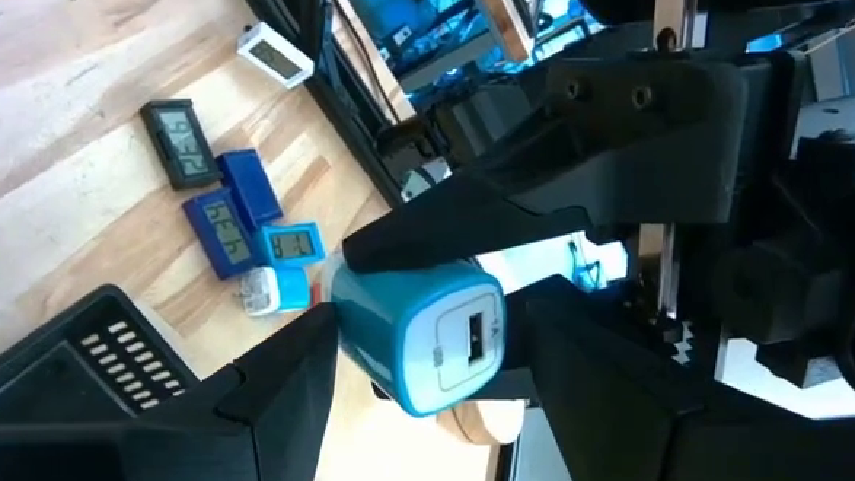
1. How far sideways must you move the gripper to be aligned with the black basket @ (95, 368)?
left by 177 mm
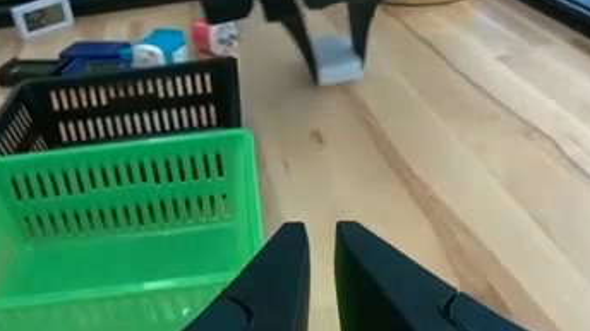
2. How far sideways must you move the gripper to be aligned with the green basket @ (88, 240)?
left by 120 mm
